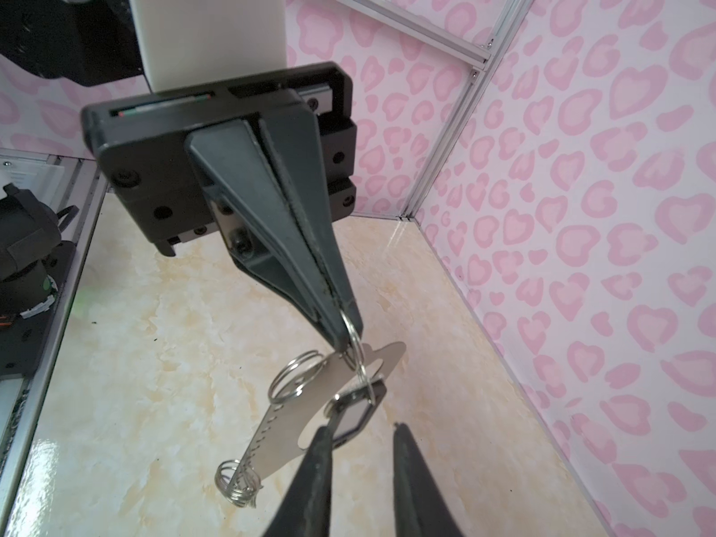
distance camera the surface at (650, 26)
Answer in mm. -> 451 mm
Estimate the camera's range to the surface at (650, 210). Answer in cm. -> 44.7 cm
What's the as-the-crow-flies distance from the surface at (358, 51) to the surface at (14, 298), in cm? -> 64.5 cm
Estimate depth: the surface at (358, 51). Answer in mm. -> 609 mm
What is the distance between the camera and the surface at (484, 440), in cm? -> 48.7 cm
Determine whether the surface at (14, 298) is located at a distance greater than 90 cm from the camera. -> no
